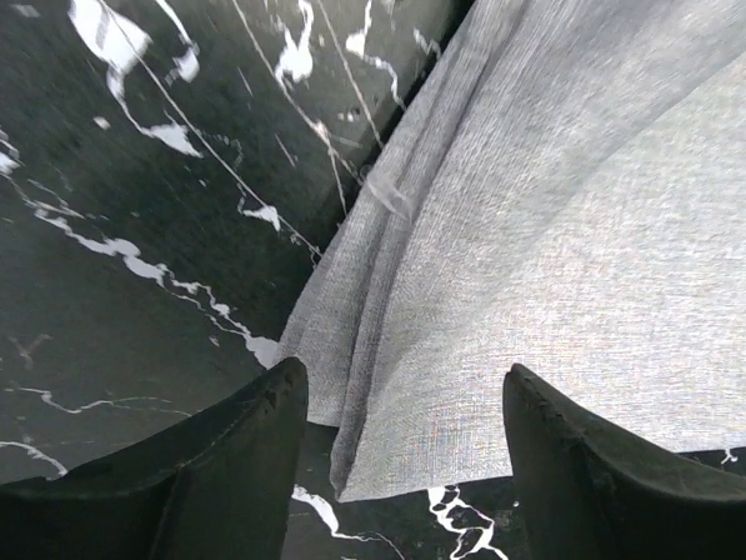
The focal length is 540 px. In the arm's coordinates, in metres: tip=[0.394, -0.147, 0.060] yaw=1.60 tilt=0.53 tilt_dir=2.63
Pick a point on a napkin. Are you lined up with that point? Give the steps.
Napkin: at (616, 250)
Where the gripper would land: (382, 331)
Offset right in the picture ≈ 0.097 m
Offset up in the picture ≈ 0.011 m
Picture right, in the arm's axes = (cos(yaw), sin(yaw)) = (cos(1.60), sin(1.60)) = (-0.029, 1.000)
Picture up, in the arm's axes = (-sin(yaw), cos(yaw)) = (-1.000, -0.029)
Move = offset right * picture right + offset up * picture up = 0.097 * (-0.029, 1.000) + 0.011 * (-1.000, -0.029) = (-0.014, 0.097) m
New position = tip + move = (0.394, -0.147) + (-0.014, 0.097) = (0.380, -0.050) m
Length of the move = sqrt((-0.014)^2 + 0.097^2) = 0.098 m
Lined up (within 0.02 m)? 0.098 >= 0.02, so no
